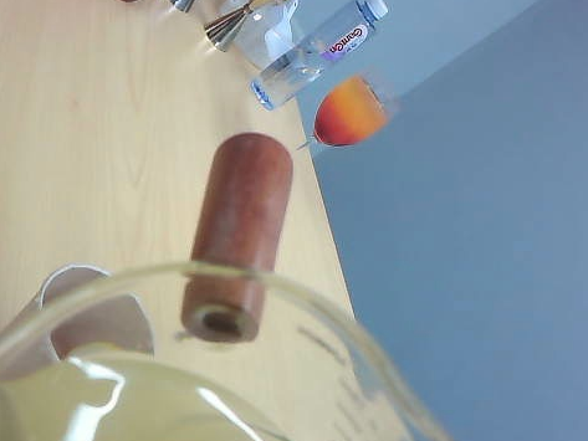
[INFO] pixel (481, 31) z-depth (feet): 8.0
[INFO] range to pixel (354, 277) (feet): 7.4
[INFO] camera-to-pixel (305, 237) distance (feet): 2.6
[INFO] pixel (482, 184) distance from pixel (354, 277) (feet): 1.9
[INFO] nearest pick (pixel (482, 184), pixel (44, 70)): pixel (44, 70)
